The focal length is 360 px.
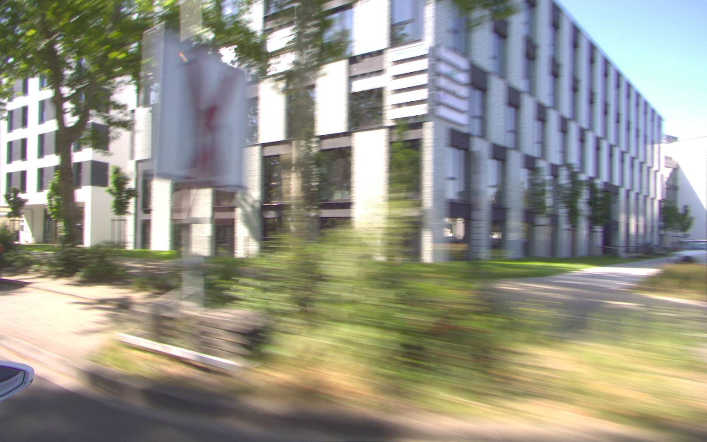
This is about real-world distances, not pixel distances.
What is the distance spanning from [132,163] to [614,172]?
43754mm

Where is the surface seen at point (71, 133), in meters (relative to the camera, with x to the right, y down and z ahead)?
(-8.82, -2.83, 11.28)

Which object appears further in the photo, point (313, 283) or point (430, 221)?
point (430, 221)

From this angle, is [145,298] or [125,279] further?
[125,279]

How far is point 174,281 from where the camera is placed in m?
7.68

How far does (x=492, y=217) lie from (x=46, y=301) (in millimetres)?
19583

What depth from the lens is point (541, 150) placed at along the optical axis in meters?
26.0

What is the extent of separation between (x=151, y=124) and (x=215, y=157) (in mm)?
759

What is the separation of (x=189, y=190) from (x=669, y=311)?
8.33 m

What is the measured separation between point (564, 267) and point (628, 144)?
3577 centimetres

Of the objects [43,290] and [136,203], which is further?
[136,203]

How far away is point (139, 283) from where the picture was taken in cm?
861

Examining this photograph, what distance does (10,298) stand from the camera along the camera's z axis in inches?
290

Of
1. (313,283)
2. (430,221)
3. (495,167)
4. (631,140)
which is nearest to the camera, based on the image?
(313,283)

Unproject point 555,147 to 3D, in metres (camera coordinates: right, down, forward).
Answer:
(14.62, -5.61, 26.29)

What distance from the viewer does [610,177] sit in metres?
36.3

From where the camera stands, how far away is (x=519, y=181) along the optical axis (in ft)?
74.0

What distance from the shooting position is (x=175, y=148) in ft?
13.2

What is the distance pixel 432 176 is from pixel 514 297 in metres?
9.93

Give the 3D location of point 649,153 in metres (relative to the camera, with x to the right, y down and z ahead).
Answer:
(37.61, -9.12, 45.98)

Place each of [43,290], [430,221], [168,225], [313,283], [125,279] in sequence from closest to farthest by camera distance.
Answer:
[313,283], [43,290], [125,279], [430,221], [168,225]

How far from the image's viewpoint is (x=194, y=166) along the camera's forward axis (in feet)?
13.6

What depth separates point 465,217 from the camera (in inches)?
741
